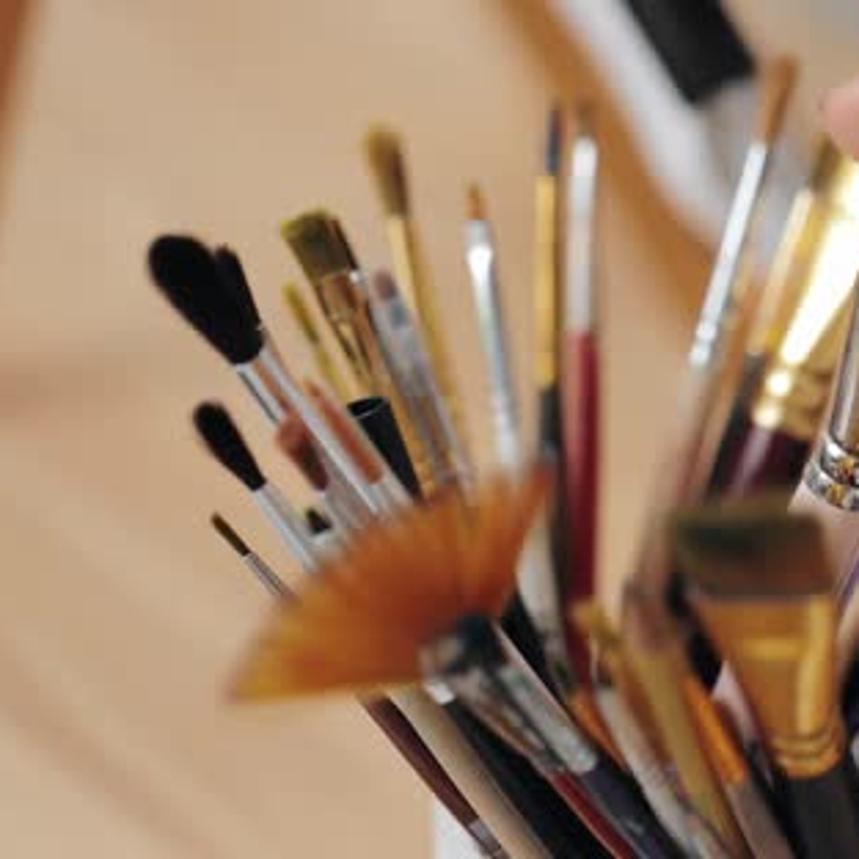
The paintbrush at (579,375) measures 0.5 cm across.
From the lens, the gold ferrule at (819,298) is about 42.0 cm away.
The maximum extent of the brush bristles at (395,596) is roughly 5.2 cm.
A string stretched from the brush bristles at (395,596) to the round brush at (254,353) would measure 6.6 cm.
